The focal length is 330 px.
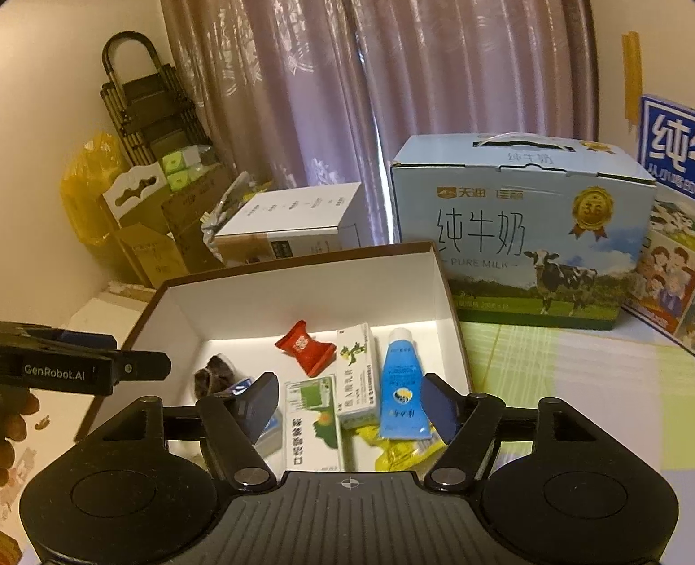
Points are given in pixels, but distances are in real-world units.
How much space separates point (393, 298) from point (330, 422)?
0.17 metres

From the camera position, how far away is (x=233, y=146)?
1.60 m

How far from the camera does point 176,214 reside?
998mm

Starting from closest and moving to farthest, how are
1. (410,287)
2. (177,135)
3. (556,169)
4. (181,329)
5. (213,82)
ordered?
(556,169)
(410,287)
(181,329)
(213,82)
(177,135)

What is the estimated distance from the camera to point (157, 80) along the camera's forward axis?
1377mm

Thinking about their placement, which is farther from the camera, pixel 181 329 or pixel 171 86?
pixel 171 86

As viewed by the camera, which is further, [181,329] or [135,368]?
[181,329]

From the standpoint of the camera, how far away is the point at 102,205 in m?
1.08

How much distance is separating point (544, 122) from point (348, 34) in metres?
0.78

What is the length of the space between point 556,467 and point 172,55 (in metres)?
2.16

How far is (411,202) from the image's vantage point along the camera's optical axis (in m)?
0.33

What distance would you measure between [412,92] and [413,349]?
3.699ft

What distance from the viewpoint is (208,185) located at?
1141 millimetres

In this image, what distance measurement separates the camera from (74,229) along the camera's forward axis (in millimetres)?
1145

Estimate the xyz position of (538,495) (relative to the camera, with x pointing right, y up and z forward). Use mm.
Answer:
(35, -38, 45)

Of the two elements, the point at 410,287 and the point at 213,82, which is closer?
the point at 410,287

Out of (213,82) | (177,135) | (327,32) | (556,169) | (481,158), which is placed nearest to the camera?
(556,169)

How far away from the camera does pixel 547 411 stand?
0.243 ft

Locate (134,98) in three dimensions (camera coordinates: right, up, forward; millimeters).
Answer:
(-1086, 961, 1274)

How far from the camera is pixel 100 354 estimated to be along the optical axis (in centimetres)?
15.0

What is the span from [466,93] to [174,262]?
122.2cm

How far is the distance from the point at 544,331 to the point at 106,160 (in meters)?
1.61

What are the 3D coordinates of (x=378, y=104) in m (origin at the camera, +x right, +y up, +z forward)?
(0.116, 0.690, 1.166)
